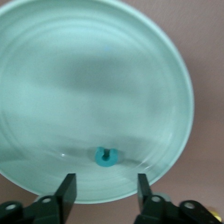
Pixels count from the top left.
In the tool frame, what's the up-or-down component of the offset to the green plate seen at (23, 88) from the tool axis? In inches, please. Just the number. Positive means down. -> -3.4
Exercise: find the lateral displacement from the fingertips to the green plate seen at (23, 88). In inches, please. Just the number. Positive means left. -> +3.0
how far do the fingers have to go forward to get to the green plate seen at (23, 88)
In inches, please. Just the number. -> 0.4
